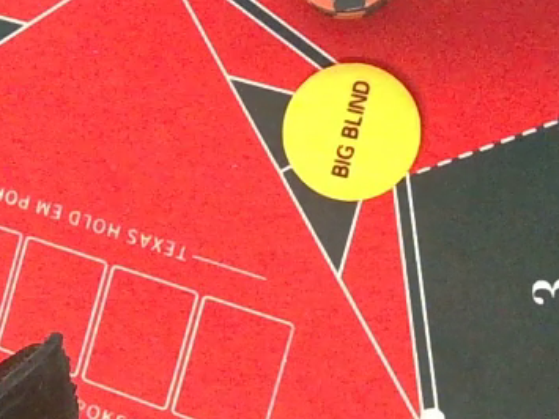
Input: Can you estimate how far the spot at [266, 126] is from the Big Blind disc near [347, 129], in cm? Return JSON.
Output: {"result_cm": 3.0}
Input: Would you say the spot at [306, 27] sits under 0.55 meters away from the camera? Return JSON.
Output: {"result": true}
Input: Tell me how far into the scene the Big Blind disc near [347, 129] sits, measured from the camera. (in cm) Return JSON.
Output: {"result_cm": 21.5}
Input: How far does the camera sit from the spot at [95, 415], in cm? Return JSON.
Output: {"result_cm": 24.0}
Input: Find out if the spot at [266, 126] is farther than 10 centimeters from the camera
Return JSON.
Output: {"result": true}
